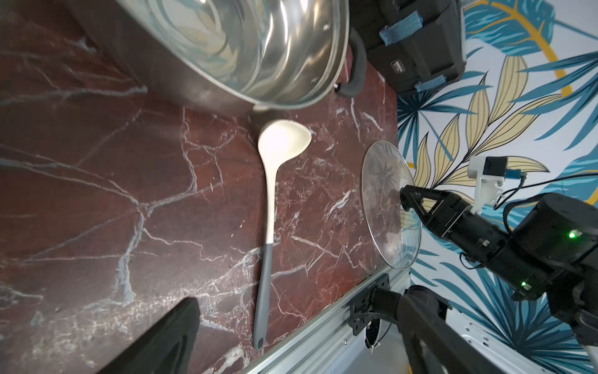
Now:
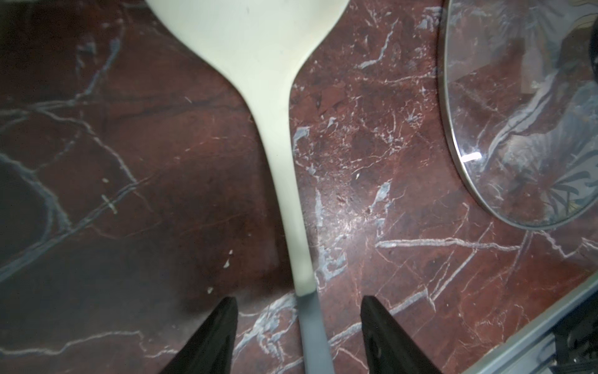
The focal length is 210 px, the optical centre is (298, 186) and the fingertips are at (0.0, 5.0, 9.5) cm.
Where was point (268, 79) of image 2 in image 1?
[273, 163]
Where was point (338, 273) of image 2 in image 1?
[277, 244]
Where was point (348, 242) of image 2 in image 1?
[282, 232]
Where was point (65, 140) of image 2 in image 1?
[207, 160]
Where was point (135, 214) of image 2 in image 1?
[218, 194]
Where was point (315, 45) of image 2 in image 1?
[291, 157]
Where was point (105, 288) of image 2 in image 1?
[197, 220]
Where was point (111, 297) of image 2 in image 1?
[198, 225]
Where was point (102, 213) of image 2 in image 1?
[207, 189]
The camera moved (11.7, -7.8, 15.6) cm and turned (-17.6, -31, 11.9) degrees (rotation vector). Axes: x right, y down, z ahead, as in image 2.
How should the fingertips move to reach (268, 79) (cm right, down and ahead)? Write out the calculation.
Same point in image 1: (273, 163)
Lens distortion: small
Without the rotation = (273, 163) rotated by (17.6, 31, -11.9) degrees = (382, 80)
Shift in x = 382 - 268 = 114 px
Pixels from centre = 382 - 298 = 84 px
Depth = (focal length * move right - pixels from centre * move ahead) / shift = (210 * 11.7 - 84 * 15.6) / 114 = (2457 - 1310.4) / 114 = 1146.6 / 114 = 10.1 cm
Right of the camera ~ -1.4 cm
Down from the camera ~ -4.8 cm
Offset = (right, down, depth) - fingertips = (-1.4, -4.8, 10.1) - (0.0, 5.0, 9.5) = (-1.4, -9.8, 0.6) cm
Between the fingers? no
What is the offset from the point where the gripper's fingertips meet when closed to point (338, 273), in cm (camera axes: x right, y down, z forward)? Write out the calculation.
Same point in image 1: (277, 244)
Lens distortion: small
Without the rotation = (277, 244) rotated by (17.6, 31, -11.9) degrees = (403, 170)
Shift in y = 170 - 273 = -103 px
Pixels from centre = 170 - 186 = -16 px
Depth = (focal length * move down - pixels from centre * move ahead) / shift = (210 * (-7.8) - (-16) * 15.6) / (-103) = (-1638 - (-249.6)) / (-103) = -1388.4 / (-103) = 13.5 cm
Right of the camera ~ 2.6 cm
Down from the camera ~ 5.3 cm
Offset = (right, down, depth) - fingertips = (2.6, 5.3, 13.5) - (0.0, 5.0, 9.5) = (2.6, 0.3, 4.0) cm
Between the fingers? no
